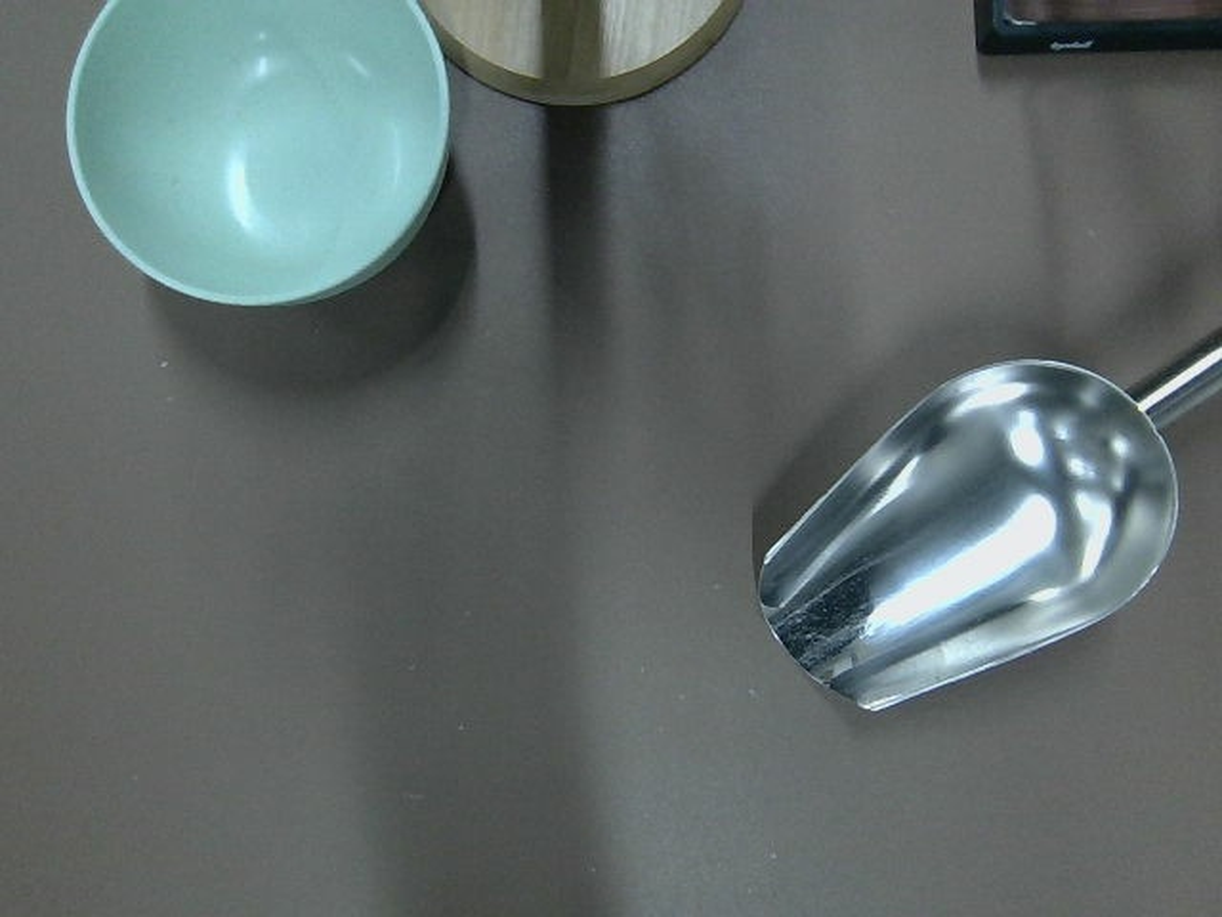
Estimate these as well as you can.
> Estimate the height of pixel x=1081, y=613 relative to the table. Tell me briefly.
Pixel x=1081, y=613 is 0.032 metres above the table.
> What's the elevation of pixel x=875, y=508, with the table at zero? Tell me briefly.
Pixel x=875, y=508 is 0.020 metres above the table.
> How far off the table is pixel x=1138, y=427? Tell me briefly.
Pixel x=1138, y=427 is 0.040 metres above the table.
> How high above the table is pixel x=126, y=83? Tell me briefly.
Measured up from the table, pixel x=126, y=83 is at 0.044 metres.
